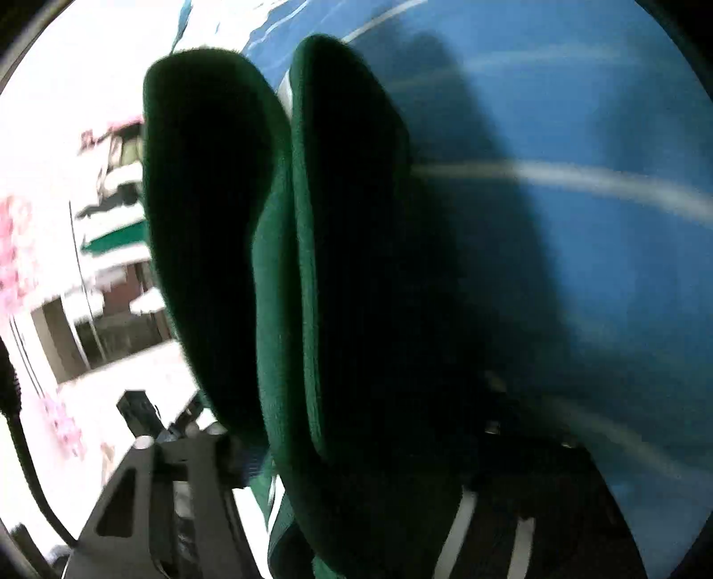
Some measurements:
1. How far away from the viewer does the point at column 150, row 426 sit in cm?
34.1 cm
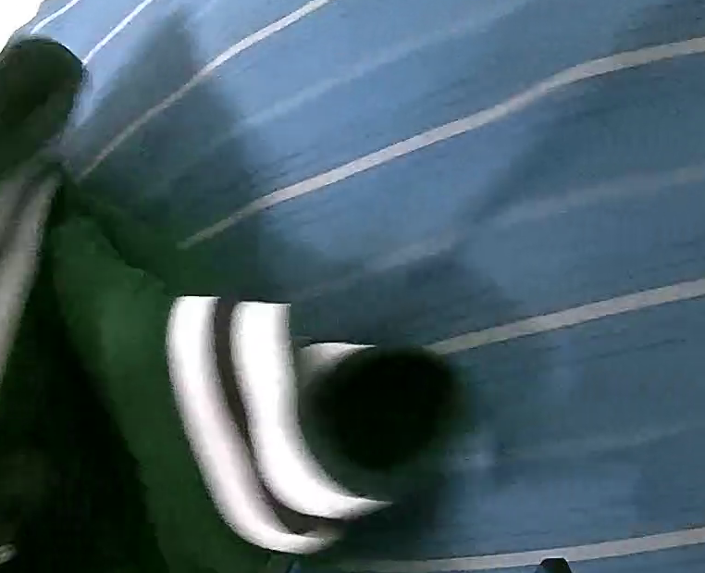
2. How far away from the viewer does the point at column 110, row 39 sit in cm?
26.7 cm
